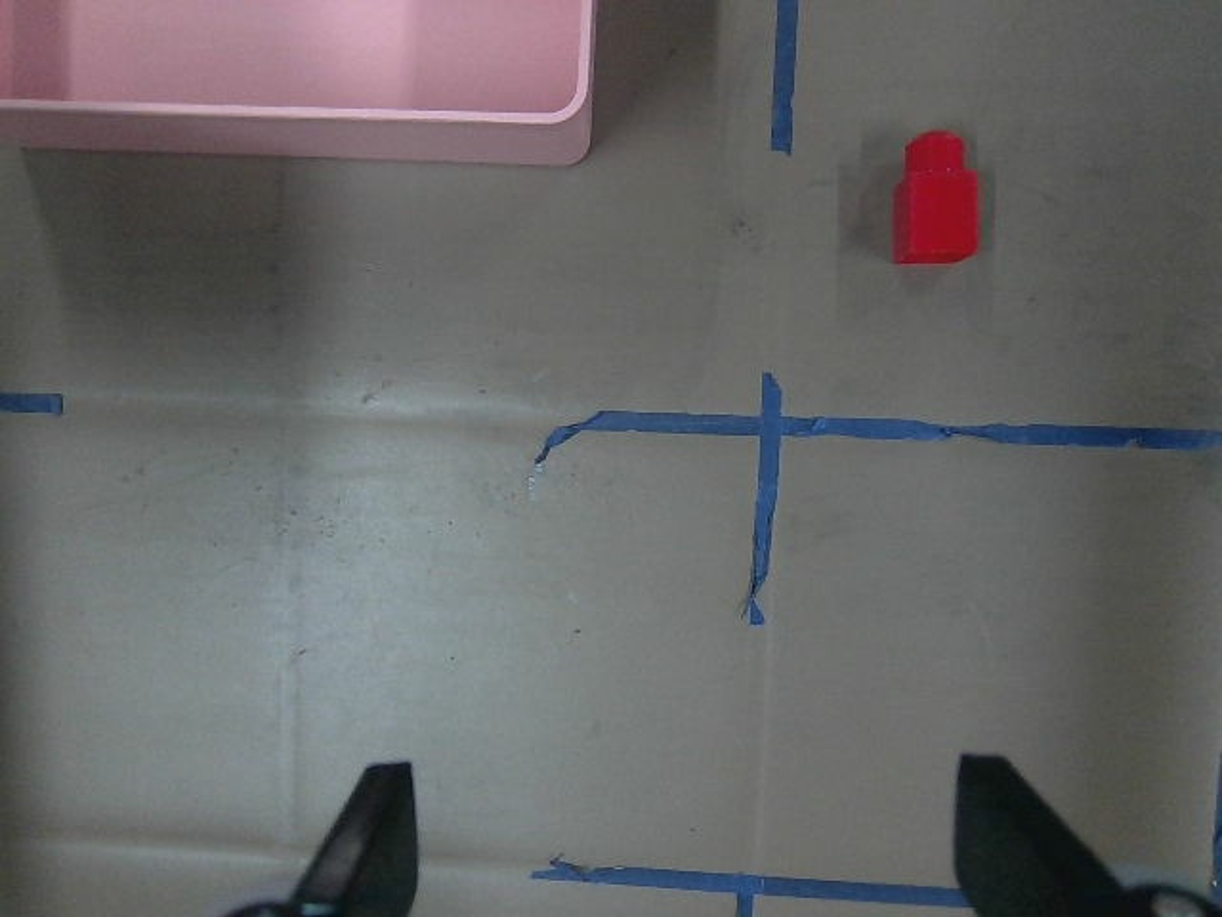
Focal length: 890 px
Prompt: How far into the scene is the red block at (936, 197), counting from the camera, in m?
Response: Maybe 0.402 m.

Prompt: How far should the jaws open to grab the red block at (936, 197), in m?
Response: Around 0.037 m across.

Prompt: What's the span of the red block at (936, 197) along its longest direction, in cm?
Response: Around 6.1 cm long.

